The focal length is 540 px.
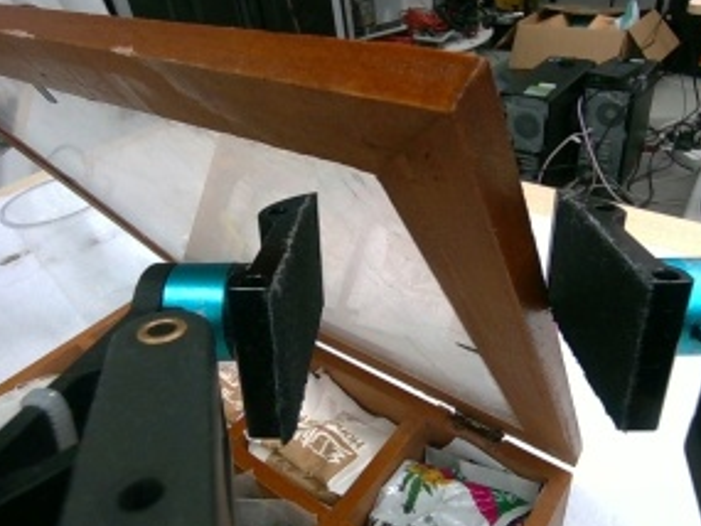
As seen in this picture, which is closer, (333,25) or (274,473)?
(274,473)

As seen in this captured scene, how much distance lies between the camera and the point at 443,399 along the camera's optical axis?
21.9cm

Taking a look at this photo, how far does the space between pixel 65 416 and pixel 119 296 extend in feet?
1.155

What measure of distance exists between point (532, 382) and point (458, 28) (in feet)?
10.738

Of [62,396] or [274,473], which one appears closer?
[62,396]

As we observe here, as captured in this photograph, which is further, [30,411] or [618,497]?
[618,497]

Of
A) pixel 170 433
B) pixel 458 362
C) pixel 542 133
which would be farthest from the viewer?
pixel 542 133

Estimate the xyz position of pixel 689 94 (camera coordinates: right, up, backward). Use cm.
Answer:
(148.5, 73.8, -221.7)

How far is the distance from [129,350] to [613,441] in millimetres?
260

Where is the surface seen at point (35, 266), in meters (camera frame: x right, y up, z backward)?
(-0.270, -0.003, -0.479)

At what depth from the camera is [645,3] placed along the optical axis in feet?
8.562

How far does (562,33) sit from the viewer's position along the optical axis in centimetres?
227.5

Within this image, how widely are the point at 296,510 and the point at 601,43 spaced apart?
2.448 m

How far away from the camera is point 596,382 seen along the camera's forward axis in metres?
0.090

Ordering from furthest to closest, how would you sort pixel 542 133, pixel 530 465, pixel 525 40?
pixel 525 40, pixel 542 133, pixel 530 465

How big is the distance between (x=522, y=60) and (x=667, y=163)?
97.6 cm

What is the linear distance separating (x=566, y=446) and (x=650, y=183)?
177.9 cm

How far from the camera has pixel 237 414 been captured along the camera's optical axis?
251 mm

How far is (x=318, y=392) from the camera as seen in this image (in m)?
0.256

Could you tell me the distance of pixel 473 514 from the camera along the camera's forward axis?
19.0 centimetres

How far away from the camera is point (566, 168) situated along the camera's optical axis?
1684 millimetres

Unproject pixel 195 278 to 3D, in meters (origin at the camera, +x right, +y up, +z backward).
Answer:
(-0.025, -0.003, -0.089)

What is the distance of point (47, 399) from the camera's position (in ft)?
0.241
